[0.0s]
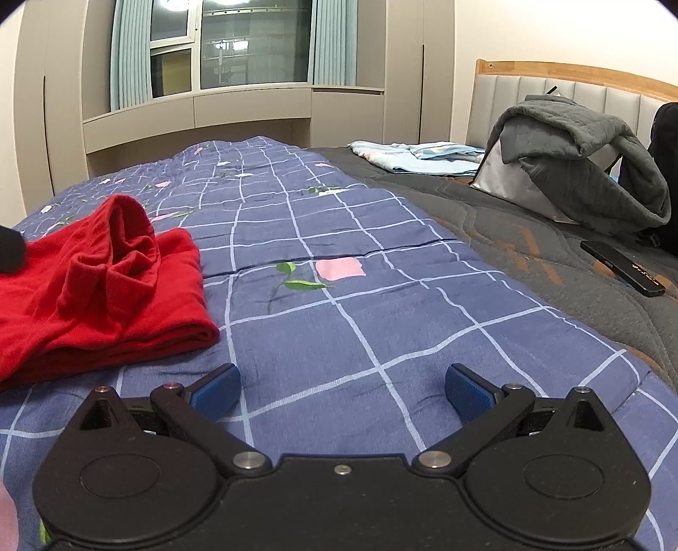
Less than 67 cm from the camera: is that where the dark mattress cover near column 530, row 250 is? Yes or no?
yes
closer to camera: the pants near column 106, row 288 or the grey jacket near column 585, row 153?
the pants
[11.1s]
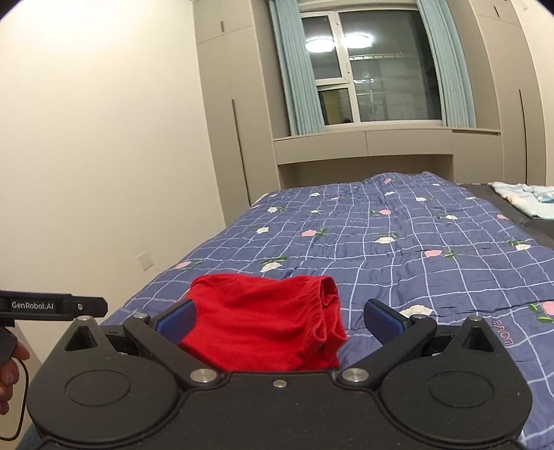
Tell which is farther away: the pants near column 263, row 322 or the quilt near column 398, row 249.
the quilt
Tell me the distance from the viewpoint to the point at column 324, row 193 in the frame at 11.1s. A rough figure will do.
approx. 123 cm
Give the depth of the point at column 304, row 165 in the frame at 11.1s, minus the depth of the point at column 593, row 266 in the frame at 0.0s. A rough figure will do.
174 cm
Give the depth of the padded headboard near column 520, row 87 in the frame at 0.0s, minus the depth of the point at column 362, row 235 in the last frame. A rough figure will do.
43 cm
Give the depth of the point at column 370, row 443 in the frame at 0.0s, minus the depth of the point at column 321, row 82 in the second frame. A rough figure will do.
-201 cm
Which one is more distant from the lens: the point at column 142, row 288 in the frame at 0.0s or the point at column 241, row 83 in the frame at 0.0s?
the point at column 241, row 83 in the frame at 0.0s
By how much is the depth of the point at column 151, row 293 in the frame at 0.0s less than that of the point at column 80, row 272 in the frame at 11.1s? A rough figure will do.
79 cm
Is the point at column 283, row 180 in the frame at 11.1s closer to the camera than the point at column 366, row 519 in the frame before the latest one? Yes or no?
no
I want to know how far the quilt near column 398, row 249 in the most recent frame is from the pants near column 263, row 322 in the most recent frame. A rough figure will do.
approx. 36 cm
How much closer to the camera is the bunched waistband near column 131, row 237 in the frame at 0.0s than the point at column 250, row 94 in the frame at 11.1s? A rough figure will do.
158 cm
